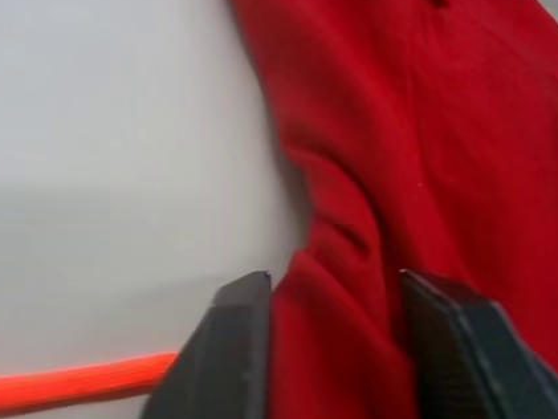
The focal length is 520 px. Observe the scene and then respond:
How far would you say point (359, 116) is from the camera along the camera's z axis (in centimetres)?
11.9

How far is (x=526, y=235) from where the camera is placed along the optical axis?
4.55 inches

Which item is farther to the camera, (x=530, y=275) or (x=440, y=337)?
(x=530, y=275)

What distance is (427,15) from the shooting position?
176 mm

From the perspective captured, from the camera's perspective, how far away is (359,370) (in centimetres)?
7.7

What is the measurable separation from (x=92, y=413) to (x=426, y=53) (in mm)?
130

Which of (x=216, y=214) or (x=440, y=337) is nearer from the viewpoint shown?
(x=440, y=337)

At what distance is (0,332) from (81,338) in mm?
14

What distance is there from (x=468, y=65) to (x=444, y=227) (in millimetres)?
65

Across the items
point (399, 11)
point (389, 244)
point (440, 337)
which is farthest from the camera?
point (399, 11)

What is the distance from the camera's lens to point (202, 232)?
0.379ft

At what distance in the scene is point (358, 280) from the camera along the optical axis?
0.089 m

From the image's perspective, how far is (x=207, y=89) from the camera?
14.9cm

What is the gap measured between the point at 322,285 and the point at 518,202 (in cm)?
6.2

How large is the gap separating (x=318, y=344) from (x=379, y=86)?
7.7 cm

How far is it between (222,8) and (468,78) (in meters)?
0.082

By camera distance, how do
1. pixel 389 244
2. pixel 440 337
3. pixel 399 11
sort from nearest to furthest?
pixel 440 337
pixel 389 244
pixel 399 11

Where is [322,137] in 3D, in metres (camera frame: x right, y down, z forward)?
(0.010, -0.016, 0.120)

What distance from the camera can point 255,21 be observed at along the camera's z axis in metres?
0.160

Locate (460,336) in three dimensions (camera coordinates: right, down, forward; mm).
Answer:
(24, 16, 66)

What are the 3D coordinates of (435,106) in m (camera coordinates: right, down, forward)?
(0.041, -0.027, 0.138)

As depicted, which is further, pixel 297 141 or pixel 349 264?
pixel 297 141

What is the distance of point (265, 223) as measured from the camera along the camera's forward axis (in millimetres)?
121
